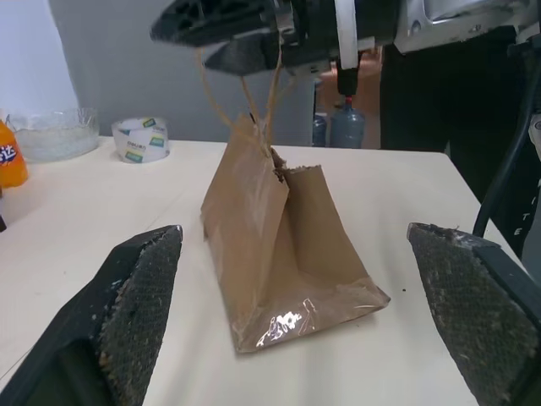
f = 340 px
(1) At what distance from the camera does the point at (368,373) appear? Measure in millimetres.
Solution: 217
(2) From where this photo was taken, how far away is the point at (297,173)? Measure in millimetres.
Solution: 229
(3) Please tell me the depth of the point at (278,363) as seen from the camera. Measure in millimetres.
Solution: 224
(4) is the point at (431,271) more distant from the lens than the point at (263,369)
Solution: No
